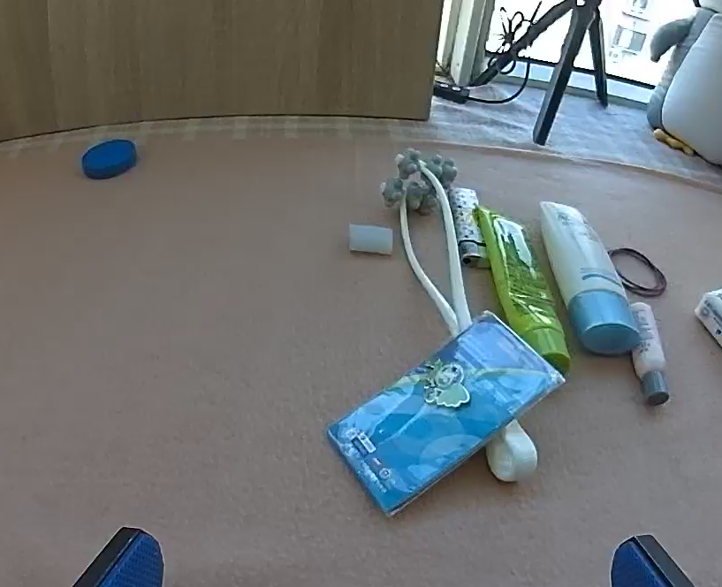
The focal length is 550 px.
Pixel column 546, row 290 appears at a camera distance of 34.4 centimetres.
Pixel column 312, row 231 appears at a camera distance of 38.4 centimetres.
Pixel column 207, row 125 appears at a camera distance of 49.5 centimetres.
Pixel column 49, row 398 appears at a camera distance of 27.0 centimetres.
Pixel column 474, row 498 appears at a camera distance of 24.6 centimetres.
